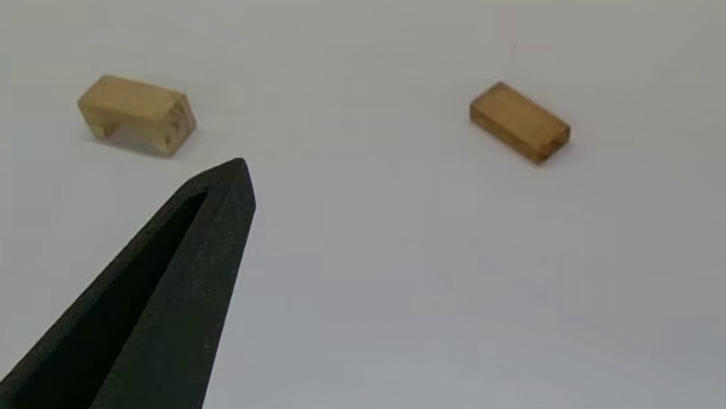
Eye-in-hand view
Point (345, 193) — depth?
A) 116 centimeters
B) 47 centimeters
C) 74 centimeters
D) 181 centimeters
B) 47 centimeters
What distance separates point (317, 10) from the camera?
A) 60 centimeters
B) 122 centimeters
A) 60 centimeters
How long would a straight line from the rectangle block at (521, 121) to point (345, 193) be?
A) 11 centimeters
B) 3 centimeters
C) 1 centimeter
D) 6 centimeters
A) 11 centimeters
Quick one: depth of the rectangle block at (521, 121)?
A) 47 centimeters
B) 27 centimeters
A) 47 centimeters
What's the camera's distance to point (646, 352)?
A) 38 centimeters
B) 60 centimeters
A) 38 centimeters
